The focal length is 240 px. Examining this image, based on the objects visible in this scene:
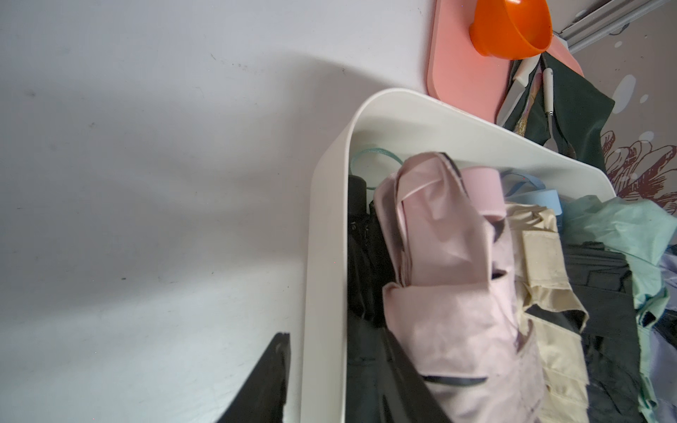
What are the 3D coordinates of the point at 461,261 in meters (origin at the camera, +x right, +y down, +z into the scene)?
(0.050, 0.020, 0.094)

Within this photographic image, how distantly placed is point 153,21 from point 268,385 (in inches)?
8.41

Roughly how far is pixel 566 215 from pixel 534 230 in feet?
0.36

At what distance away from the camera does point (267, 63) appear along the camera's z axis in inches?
7.49

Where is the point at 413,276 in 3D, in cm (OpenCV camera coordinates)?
(3.6, 2.9, 10.6)

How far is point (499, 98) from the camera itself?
0.33 meters

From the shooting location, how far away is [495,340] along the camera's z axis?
8.9 cm

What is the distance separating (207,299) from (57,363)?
0.07 metres

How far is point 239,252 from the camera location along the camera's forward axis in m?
0.16

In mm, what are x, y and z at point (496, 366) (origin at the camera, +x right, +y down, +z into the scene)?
(61, 56, 89)

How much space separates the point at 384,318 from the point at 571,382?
0.14 m

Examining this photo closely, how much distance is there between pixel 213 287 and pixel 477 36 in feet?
1.31

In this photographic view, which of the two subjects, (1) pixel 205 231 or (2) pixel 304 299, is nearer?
(1) pixel 205 231

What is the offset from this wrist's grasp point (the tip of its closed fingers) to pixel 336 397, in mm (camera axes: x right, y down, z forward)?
(1, 25, 5)

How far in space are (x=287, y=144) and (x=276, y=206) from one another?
0.157 feet

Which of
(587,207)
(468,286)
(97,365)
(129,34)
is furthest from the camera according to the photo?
(587,207)

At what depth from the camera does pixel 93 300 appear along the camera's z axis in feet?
0.42

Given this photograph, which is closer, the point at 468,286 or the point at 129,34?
the point at 468,286

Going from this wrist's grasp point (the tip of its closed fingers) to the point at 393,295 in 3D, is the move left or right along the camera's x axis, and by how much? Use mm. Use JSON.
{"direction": "right", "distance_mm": 27}

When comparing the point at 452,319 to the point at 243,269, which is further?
the point at 243,269

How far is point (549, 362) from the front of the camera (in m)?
0.15

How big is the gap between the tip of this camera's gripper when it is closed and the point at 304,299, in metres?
0.09

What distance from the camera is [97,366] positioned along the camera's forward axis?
12.4cm

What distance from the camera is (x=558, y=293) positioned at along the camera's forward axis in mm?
149

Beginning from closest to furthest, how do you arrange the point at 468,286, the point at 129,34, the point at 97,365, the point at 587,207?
the point at 468,286 → the point at 97,365 → the point at 129,34 → the point at 587,207

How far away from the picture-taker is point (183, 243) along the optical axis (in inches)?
5.85

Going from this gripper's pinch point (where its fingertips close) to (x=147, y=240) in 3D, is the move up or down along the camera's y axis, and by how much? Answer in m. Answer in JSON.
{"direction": "up", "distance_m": 0.031}
